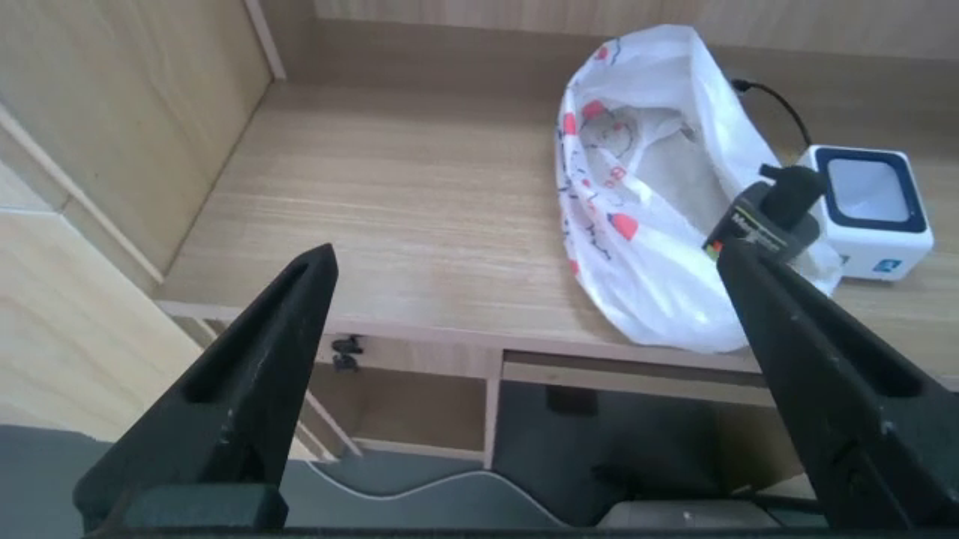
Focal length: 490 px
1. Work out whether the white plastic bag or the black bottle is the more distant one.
The white plastic bag lies farther out.
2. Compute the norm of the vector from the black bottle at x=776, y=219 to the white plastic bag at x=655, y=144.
It comes to 8.2 in.
